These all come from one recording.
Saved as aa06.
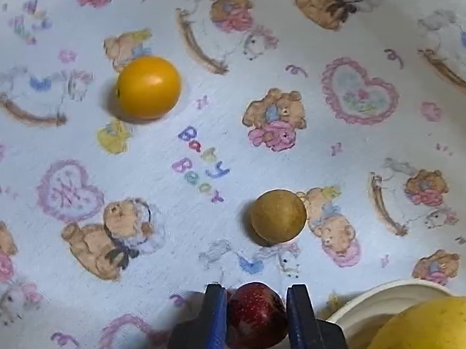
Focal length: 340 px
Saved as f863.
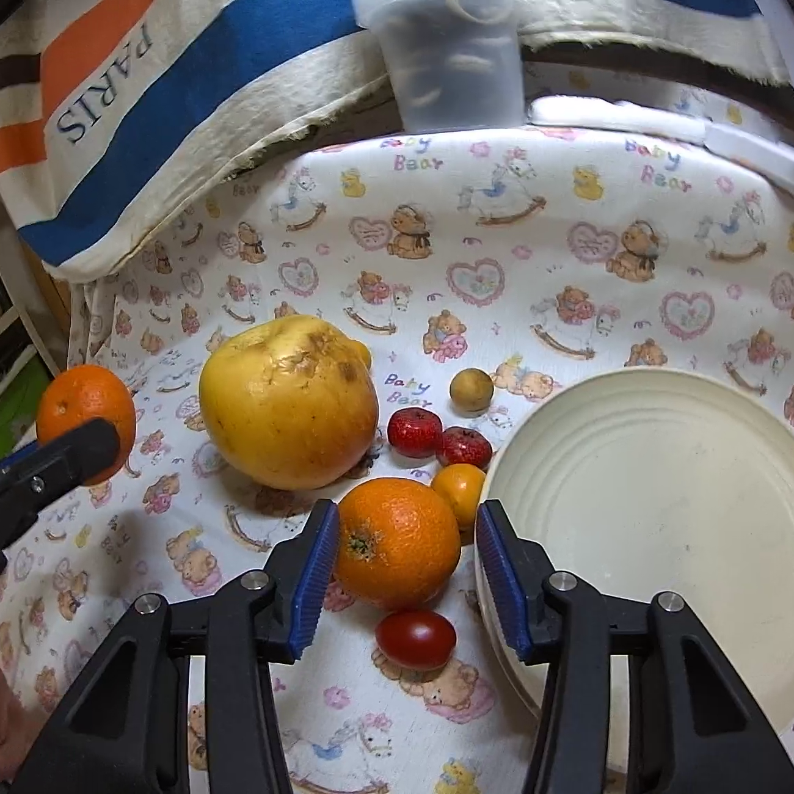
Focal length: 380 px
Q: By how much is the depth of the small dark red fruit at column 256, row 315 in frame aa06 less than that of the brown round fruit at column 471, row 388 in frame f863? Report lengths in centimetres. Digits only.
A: 8.5
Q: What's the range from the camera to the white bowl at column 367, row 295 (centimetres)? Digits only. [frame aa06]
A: 13.6
